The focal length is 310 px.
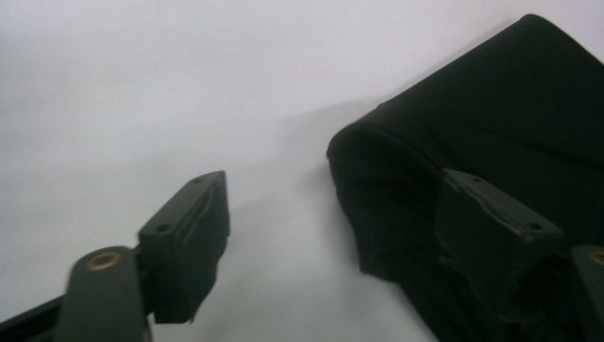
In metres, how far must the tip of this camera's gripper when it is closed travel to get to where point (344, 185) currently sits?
0.01

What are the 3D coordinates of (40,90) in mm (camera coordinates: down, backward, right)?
(-33, -126, -108)

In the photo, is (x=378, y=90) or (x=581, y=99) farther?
(x=581, y=99)

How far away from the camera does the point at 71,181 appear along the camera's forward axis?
11.9 cm

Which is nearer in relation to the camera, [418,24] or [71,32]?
[71,32]

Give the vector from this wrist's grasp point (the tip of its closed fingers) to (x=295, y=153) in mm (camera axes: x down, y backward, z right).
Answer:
(-16, -29, -13)

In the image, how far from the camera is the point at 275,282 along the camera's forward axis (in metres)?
0.12

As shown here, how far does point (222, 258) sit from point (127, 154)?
58mm

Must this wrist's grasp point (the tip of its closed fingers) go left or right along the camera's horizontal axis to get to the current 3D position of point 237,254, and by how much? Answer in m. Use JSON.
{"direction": "left", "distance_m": 0.036}

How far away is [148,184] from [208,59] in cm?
6.6

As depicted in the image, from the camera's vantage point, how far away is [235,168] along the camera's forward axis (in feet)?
0.44

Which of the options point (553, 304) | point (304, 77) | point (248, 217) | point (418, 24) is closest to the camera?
point (553, 304)

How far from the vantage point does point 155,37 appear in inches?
5.72

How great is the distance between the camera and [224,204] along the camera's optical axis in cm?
9.3

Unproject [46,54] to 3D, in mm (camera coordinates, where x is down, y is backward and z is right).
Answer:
(-50, -131, -110)

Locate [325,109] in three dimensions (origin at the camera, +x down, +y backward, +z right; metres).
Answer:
(-0.031, -0.154, 0.012)

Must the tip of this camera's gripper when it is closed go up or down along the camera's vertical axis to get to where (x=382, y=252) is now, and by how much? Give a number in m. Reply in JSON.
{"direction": "down", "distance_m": 0.023}

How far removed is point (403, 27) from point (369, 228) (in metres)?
0.13

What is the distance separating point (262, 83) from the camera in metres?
0.15

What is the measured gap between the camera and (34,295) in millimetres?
105

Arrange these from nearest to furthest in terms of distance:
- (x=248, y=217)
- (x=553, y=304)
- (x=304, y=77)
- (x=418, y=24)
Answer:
(x=553, y=304) < (x=248, y=217) < (x=304, y=77) < (x=418, y=24)

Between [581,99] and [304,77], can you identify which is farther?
[581,99]

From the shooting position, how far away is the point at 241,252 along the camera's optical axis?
4.90 inches

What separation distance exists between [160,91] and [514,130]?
0.645 feet

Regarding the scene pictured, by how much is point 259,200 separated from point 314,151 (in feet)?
0.11

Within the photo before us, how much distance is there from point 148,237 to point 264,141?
0.08 metres

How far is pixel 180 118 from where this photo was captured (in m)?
0.14
